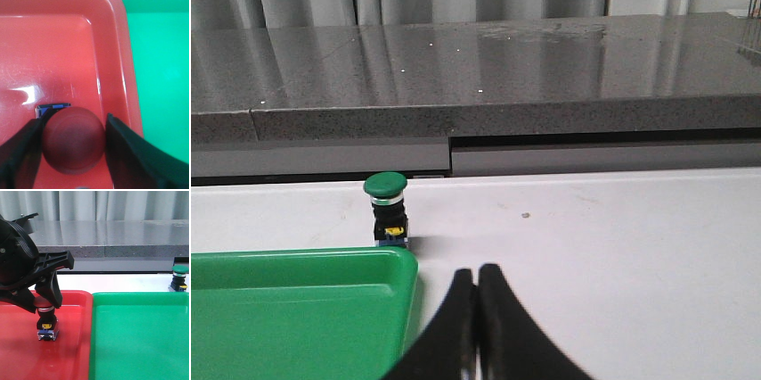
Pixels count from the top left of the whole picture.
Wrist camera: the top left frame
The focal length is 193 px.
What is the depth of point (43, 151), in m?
0.11
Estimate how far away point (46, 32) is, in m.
0.18
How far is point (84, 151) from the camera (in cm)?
10.6
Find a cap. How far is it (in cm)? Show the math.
Position in the image: (73, 143)
Edges: (73, 106), (73, 173)
Span in the image = 173 - 106 = 67 px
Actual span ≈ 3.7 cm
Depth = focal length * actual span / span in the image = 193 * 3.7 / 67 = 10.7 cm
